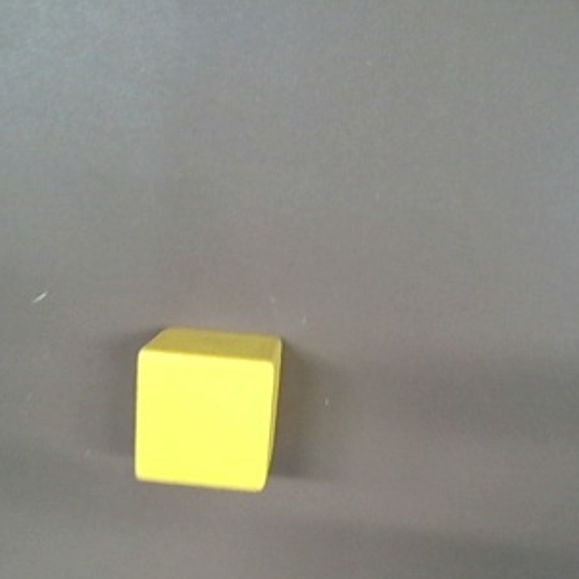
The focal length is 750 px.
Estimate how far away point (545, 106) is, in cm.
27.6
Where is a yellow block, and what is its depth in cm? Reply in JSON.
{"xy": [208, 383], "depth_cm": 27.0}
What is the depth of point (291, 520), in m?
0.330
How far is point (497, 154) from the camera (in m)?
0.282
